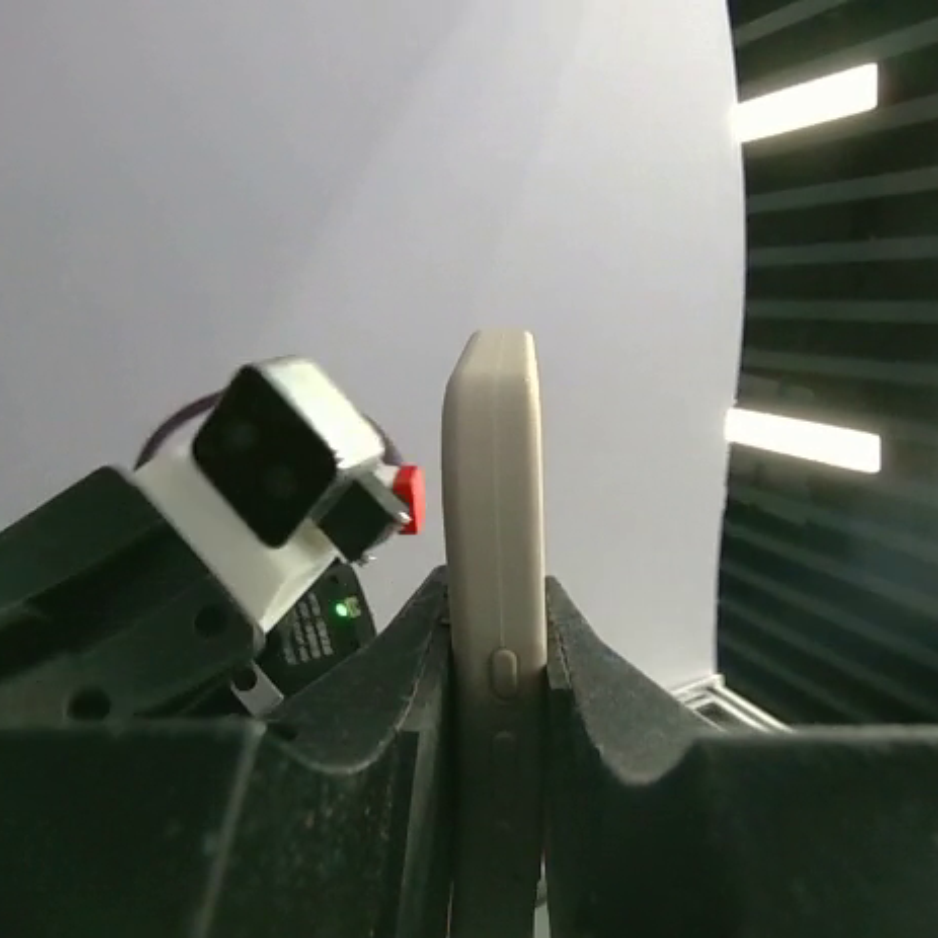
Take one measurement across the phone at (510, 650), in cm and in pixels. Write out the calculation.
Physical size ≈ 1.1 cm
Edge pixels: (452, 652), (545, 650)
Size in the image = sqrt((545 - 452)^2 + (652 - 650)^2) = 93 px
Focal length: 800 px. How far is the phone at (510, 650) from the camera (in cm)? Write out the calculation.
Depth = focal length * physical size / size in the image = 800 * 1.1 / 93 = 9.5 cm
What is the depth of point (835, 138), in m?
2.275
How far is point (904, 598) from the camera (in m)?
2.478
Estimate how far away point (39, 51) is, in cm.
57.0
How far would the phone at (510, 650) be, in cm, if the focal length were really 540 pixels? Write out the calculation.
Depth = focal length * physical size / size in the image = 540 * 1.1 / 93 = 6.4 cm
